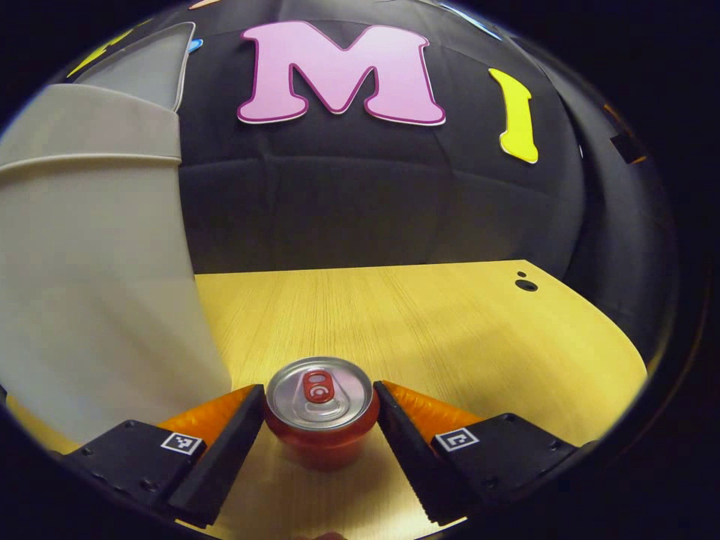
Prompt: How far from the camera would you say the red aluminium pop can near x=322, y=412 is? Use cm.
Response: 10.0 centimeters

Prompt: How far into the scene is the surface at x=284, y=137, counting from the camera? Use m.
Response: 0.332 meters

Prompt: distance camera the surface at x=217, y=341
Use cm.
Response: 28.2 centimeters

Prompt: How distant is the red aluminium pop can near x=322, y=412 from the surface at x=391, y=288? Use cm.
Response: 35.6 centimeters

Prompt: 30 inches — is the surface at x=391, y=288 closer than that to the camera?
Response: Yes

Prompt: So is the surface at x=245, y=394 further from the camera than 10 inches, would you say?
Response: No

